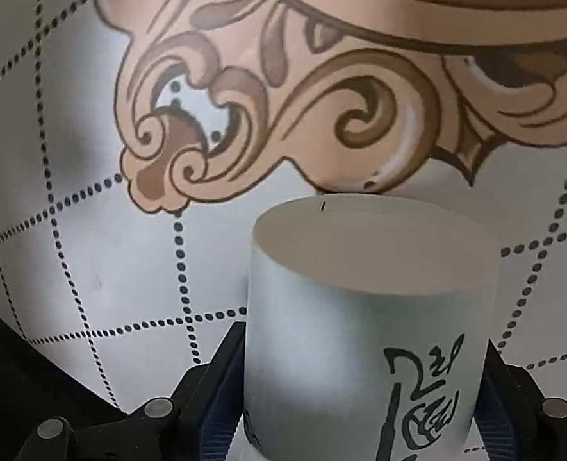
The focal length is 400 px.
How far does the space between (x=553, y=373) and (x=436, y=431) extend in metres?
0.10

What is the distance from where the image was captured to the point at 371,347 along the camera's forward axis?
0.06m

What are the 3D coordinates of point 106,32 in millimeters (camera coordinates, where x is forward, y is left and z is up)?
(104, 59, 60)

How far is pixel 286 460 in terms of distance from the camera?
0.08m

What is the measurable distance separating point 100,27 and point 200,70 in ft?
0.13

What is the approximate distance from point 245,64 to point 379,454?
102 mm

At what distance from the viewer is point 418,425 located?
72 millimetres

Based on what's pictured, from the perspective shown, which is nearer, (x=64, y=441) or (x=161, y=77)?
(x=64, y=441)

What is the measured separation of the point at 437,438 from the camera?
7.5 centimetres

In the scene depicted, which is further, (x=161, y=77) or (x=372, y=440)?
(x=161, y=77)

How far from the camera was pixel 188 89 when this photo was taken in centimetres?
10.8

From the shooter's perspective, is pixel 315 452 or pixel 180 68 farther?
pixel 180 68

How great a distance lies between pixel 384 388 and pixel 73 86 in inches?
5.10

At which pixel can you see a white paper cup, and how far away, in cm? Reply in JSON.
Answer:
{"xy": [359, 369], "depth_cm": 6.6}

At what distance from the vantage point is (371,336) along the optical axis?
0.207 feet

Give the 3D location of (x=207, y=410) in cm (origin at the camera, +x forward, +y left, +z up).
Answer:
(7.7, 1.7, -3.7)

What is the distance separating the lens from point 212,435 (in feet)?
0.25

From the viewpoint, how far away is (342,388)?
0.223 ft
